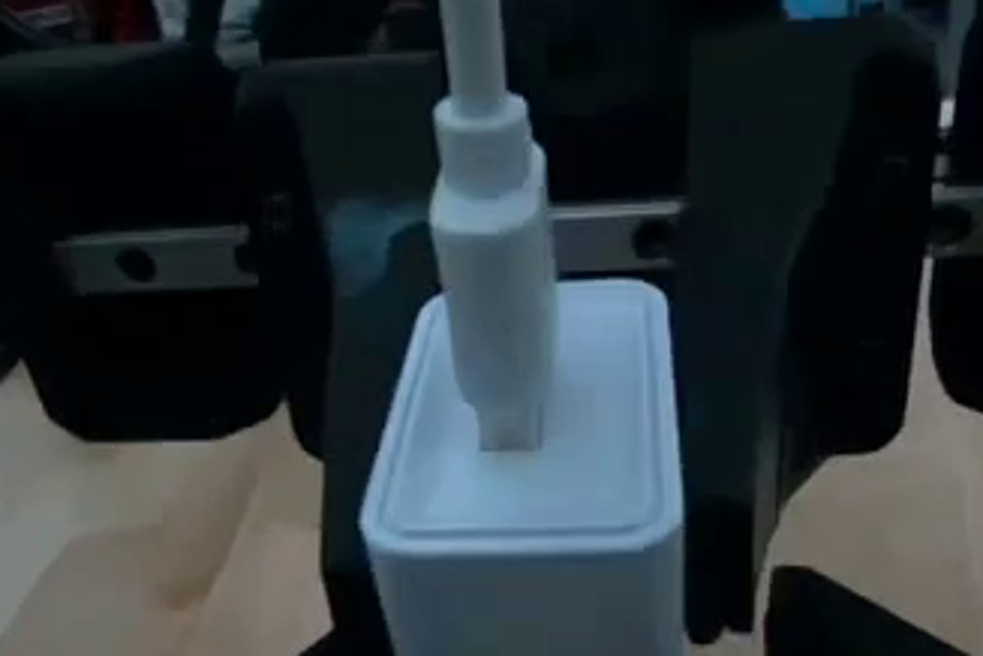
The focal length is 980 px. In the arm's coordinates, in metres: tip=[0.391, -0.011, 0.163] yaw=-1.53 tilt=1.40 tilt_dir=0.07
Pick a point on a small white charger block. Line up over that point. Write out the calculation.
Small white charger block: at (533, 621)
Spot straight below the gripper: below the image
Error right in the image ≈ -0.005 m
Error up in the image ≈ -0.028 m (as if seen from straight overhead; perspective puts the point's pixel above the landing spot)
Image right, in the arm's axes = (cos(yaw), sin(yaw)) = (cos(-1.53), sin(-1.53)) = (0.041, -0.999)
Image up, in the arm's axes = (-sin(yaw), cos(yaw)) = (0.999, 0.041)
Move = error right · image right + error up · image up = -0.005 · (0.041, -0.999) + (-0.028) · (0.999, 0.041) = (-0.028, 0.004) m
Target = tip + move = (0.391, -0.011) + (-0.028, 0.004) = (0.363, -0.007) m
Length of the move = √((-0.028)² + 0.004²) = 0.028 m
Lined up before the move (within 0.02 m)? 0.028 ≥ 0.02, so no
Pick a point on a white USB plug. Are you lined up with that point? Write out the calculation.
White USB plug: at (494, 290)
Spot straight below the gripper: below the image
Error right in the image ≈ -0.004 m
Error up in the image ≈ -0.020 m (as if seen from straight overhead; perspective puts the point's pixel above the landing spot)
Image right, in the arm's axes = (cos(yaw), sin(yaw)) = (cos(-1.53), sin(-1.53)) = (0.041, -0.999)
Image up, in the arm's axes = (-sin(yaw), cos(yaw)) = (0.999, 0.041)
Move = error right · image right + error up · image up = -0.004 · (0.041, -0.999) + (-0.020) · (0.999, 0.041) = (-0.020, 0.003) m
Target = tip + move = (0.391, -0.011) + (-0.020, 0.003) = (0.371, -0.008) m
Length of the move = √((-0.020)² + 0.003²) = 0.02022 m
Lined up (within 0.02 m)? 0.02022 ≥ 0.02, so no
